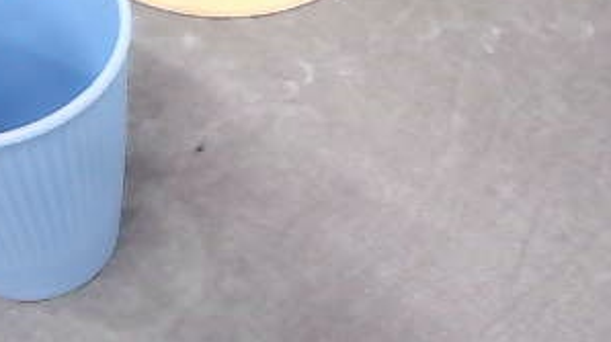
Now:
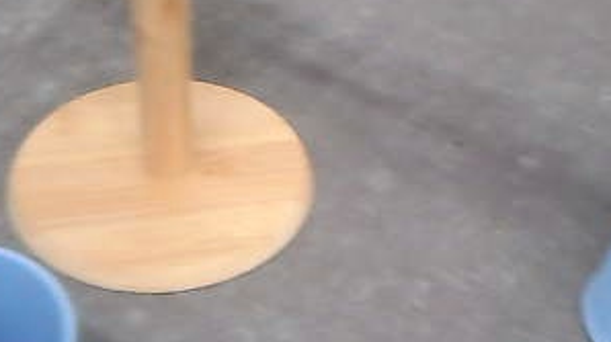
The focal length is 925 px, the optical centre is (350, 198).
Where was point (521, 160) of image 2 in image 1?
out of view
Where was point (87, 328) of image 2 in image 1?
[136, 46]
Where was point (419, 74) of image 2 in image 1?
out of view
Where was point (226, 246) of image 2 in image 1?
out of view
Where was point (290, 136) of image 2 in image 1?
out of view
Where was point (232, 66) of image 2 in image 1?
out of view
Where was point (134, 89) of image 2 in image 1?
out of view
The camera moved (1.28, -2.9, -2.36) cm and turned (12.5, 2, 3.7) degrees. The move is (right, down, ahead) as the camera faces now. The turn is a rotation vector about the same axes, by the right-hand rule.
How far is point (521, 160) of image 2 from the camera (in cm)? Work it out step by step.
Same point in image 1: out of view, so can't triangulate
Depth ~ 51.6 cm
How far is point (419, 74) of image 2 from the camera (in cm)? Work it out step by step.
Same point in image 1: out of view, so can't triangulate
Depth ~ 56.5 cm
